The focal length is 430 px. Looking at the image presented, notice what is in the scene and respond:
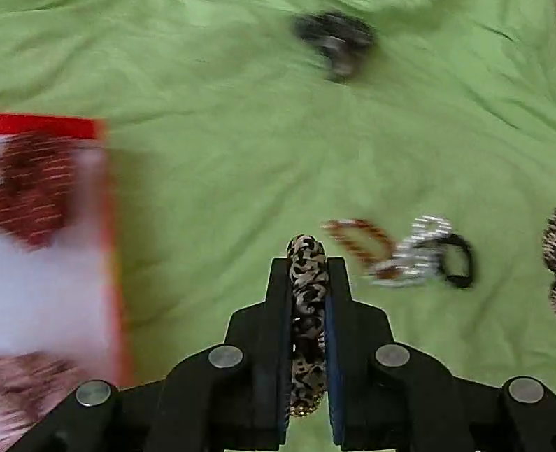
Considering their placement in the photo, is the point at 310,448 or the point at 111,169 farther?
the point at 111,169

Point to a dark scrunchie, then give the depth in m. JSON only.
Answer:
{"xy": [336, 36], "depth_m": 0.443}

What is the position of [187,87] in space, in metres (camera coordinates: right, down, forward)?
(-0.088, -0.131, 0.391)

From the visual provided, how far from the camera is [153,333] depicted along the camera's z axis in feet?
0.867

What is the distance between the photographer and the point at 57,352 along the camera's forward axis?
0.752 feet

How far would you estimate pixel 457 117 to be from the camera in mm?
513

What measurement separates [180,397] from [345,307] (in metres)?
0.043

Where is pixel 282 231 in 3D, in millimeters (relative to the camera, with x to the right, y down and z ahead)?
(3, 4, 338)

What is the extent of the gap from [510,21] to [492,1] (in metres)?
0.043

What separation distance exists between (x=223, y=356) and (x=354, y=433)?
3.1 centimetres

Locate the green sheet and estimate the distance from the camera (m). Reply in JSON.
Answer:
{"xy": [187, 57], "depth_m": 0.408}

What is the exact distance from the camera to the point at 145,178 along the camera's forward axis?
325mm

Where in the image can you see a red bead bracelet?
(360,240)

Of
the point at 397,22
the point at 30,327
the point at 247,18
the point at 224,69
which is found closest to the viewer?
the point at 30,327

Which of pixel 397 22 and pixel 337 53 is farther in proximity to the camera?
pixel 397 22

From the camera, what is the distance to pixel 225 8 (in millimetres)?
454

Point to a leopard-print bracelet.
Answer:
[306, 322]

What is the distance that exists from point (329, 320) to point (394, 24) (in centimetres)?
55.0

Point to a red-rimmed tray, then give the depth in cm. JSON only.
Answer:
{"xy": [107, 252], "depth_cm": 25.3}

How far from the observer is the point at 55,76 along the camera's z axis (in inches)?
13.63

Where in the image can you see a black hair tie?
(457, 263)

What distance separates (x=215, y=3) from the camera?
1.508 feet

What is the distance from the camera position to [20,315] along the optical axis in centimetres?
23.1
